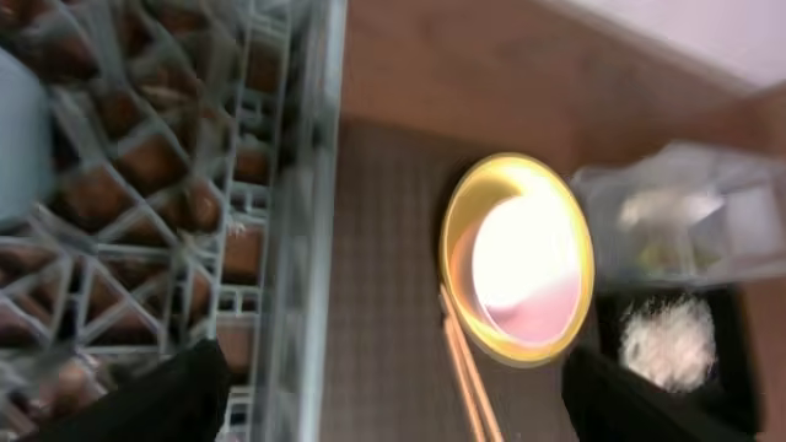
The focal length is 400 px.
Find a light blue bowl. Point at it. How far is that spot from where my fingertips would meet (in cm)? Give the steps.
Where the fingertips would meet: at (392, 362), depth: about 9.5 cm
Light blue bowl: at (15, 135), depth: about 15.2 cm
Ahead = object depth - fingertip depth = 15.2 - 9.5 = 5.7 cm
Right of the fingertips: about -14.6 cm
Down from the fingertips: about -6.7 cm
Total distance = sqrt(ahead^2 + right^2 + down^2) = sqrt(5.7^2 + (-14.6)^2 + (-6.7)^2) = 17.0 cm
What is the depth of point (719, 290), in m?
0.54
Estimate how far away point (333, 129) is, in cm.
21.0
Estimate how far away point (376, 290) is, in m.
0.31
